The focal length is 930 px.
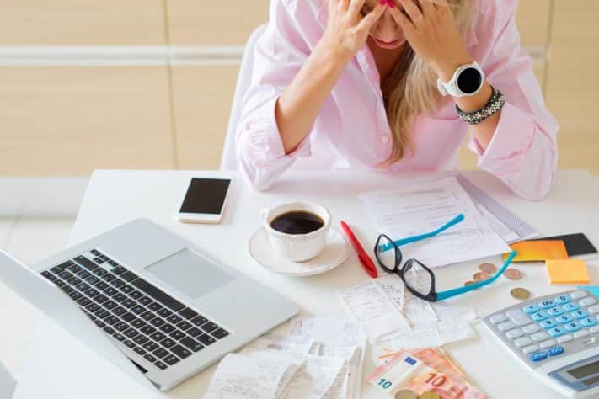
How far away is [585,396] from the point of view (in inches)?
43.7

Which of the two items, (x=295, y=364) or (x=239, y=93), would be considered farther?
(x=239, y=93)

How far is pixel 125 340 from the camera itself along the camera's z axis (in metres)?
1.22

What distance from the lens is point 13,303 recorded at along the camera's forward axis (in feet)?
8.57

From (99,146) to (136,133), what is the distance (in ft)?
0.42

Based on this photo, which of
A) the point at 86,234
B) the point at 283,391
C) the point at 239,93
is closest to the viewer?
the point at 283,391

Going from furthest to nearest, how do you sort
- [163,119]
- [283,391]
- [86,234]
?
[163,119] > [86,234] > [283,391]

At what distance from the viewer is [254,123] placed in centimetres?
161

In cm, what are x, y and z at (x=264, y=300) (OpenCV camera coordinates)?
(-5, 14, 130)

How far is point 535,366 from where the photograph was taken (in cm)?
114

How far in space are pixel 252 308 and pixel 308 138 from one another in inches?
18.9

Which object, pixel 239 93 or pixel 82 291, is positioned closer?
pixel 82 291

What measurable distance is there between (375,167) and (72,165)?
57.4 inches

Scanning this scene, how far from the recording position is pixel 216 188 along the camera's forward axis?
1562 mm

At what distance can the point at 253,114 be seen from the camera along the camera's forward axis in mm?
1627

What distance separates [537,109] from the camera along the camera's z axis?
1.65m

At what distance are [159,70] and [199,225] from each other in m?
1.38

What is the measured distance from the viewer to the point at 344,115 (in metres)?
1.74

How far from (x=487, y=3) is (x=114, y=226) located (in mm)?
754

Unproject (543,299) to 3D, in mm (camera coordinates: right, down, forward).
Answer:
(333, 136, 1261)

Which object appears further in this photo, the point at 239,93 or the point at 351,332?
the point at 239,93

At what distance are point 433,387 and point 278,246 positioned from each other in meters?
0.34

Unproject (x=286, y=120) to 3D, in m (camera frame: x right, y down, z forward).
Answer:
(-0.02, -0.14, 1.59)
